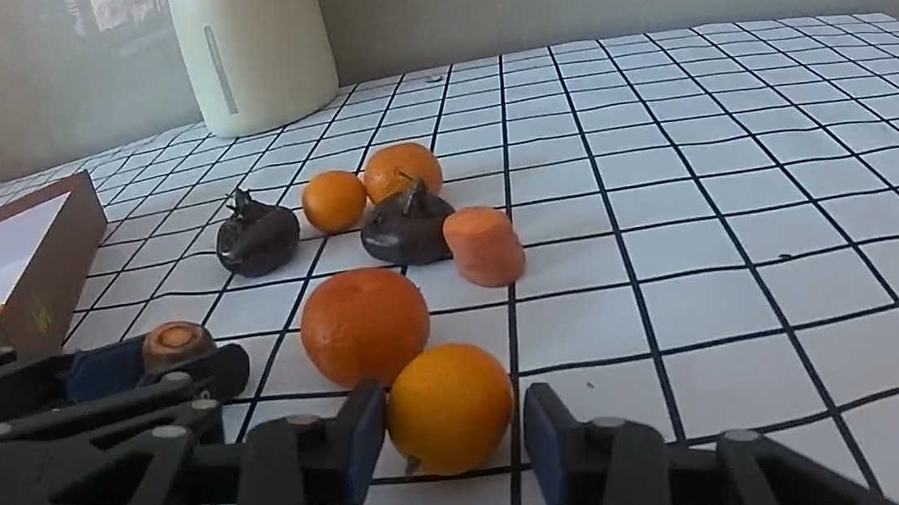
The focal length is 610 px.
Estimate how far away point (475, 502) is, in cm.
15.4
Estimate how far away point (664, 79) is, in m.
0.42
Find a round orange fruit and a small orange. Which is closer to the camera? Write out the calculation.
Round orange fruit: at (449, 402), depth ≈ 13.4 cm
Small orange: at (367, 317), depth ≈ 19.0 cm
Comparison: 13.4 < 19.0
Closer: round orange fruit
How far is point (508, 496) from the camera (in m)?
0.15
